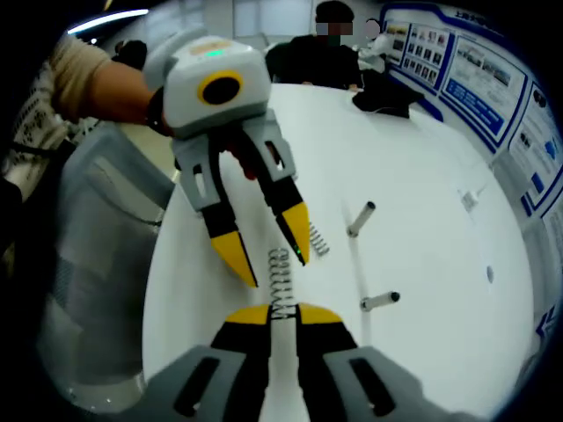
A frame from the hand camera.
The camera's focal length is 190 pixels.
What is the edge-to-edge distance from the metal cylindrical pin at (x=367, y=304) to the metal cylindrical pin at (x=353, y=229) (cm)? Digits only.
7.7
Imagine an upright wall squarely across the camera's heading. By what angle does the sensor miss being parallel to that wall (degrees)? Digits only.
56
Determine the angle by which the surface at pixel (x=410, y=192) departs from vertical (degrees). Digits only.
90
